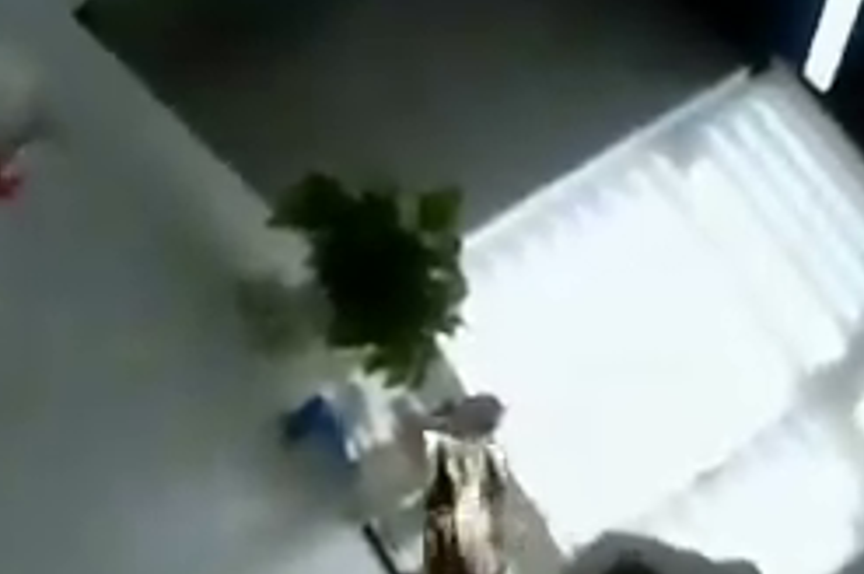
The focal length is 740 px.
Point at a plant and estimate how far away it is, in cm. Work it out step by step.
Pixel: (383, 253)
Opposite edges: (359, 347), (377, 187)
Size in pixels = √((377 - 359)² + (347 - 187)²) = 161 px
Real size ≈ 27.3 cm
Distance from the camera = focal length × real size / size in pixels = 740 × 27.3 / 161 = 125.5 cm
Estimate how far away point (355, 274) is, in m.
1.20
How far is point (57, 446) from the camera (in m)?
0.49
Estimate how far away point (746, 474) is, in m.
2.27
